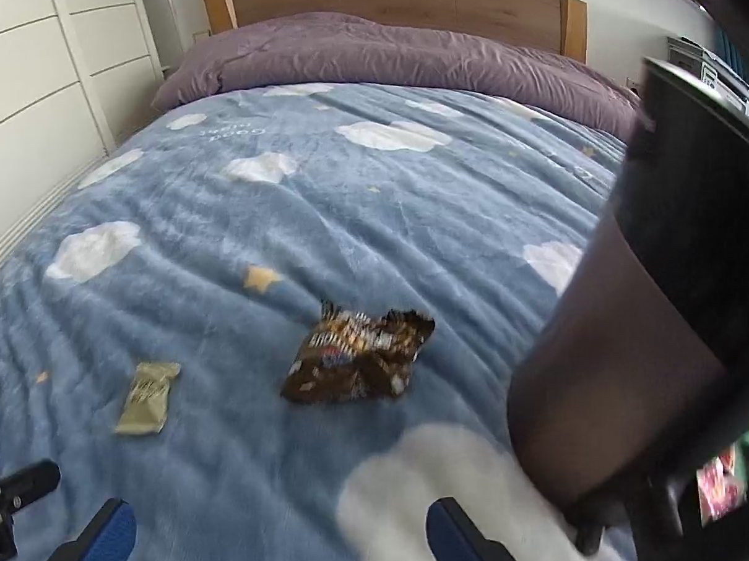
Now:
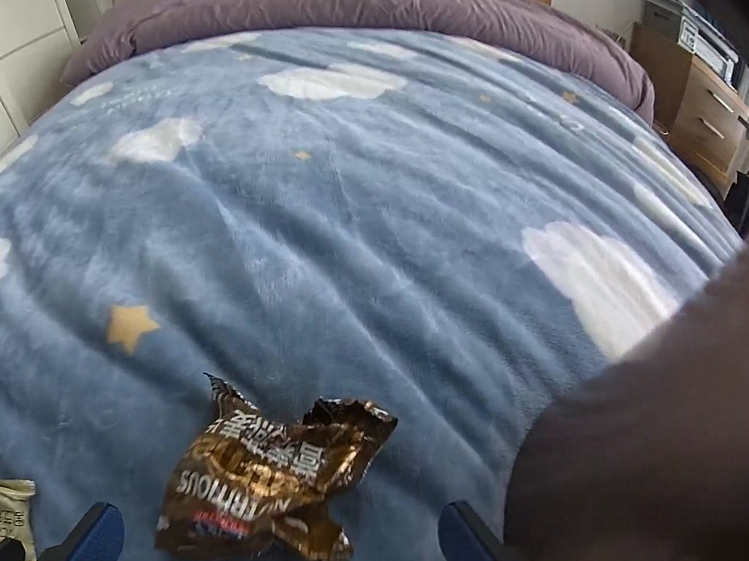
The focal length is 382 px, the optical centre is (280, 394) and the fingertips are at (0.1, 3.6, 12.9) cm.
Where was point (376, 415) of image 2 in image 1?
[423, 319]
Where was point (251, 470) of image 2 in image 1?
[354, 335]
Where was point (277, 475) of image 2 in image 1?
[368, 342]
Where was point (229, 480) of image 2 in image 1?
[342, 337]
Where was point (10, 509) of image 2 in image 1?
[156, 381]
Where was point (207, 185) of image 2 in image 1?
[308, 202]
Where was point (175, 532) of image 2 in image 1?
[303, 372]
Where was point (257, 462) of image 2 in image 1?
[357, 332]
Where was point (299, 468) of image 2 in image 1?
[380, 342]
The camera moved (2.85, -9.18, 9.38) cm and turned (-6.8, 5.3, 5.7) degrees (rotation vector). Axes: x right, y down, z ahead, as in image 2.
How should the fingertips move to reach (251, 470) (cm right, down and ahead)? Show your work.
Same point in image 1: (354, 335)
Lens distortion: small
Corrected for the turn = (354, 335) rotated by (6.8, -5.3, -5.7) degrees = (311, 283)
Shift in y = 283 − 470 = -187 px
Pixels from centre = 283 − 394 = -111 px
Depth = (focal length × move down − pixels from centre × move ahead) ÷ shift = (382 × (-9.18) − (-111) × 9.38) ÷ (-187) = (-3506.76 − (-1041.18)) ÷ (-187) = -2465.58 ÷ (-187) = 13.2 cm
Right of the camera = (x − centre x) × depth ÷ focal length = (251 − 280) × 13.2 ÷ 382 = -1.0 cm
Down from the camera = (y − centre y) × depth ÷ focal length = (470 − 394) × 13.2 ÷ 382 = 2.6 cm
From the fingertips = (right, down, depth) − fingertips = (-1.0, 2.6, 13.2) − (0.1, 3.6, 12.9) = (-1.1, -1.0, 0.3) cm
Would closing now pinch that exact spot? maybe
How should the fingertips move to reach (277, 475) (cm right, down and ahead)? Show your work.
Same point in image 1: (368, 342)
Lens distortion: small
Corrected for the turn = (368, 342) rotated by (6.8, -5.3, -5.7) degrees = (325, 289)
Shift in y = 289 − 475 = -186 px
Pixels from centre = 289 − 394 = -105 px
Depth = (focal length × move down − pixels from centre × move ahead) ÷ shift = (382 × (-9.18) − (-105) × 9.38) ÷ (-186) = (-3506.76 − (-984.9)) ÷ (-186) = -2521.86 ÷ (-186) = 13.6 cm
Right of the camera = (x − centre x) × depth ÷ focal length = (277 − 280) × 13.6 ÷ 382 = -0.1 cm
Down from the camera = (y − centre y) × depth ÷ focal length = (475 − 394) × 13.6 ÷ 382 = 2.9 cm
From the fingertips = (right, down, depth) − fingertips = (-0.1, 2.9, 13.6) − (0.1, 3.6, 12.9) = (-0.2, -0.7, 0.7) cm
Would closing now pinch that exact spot? maybe
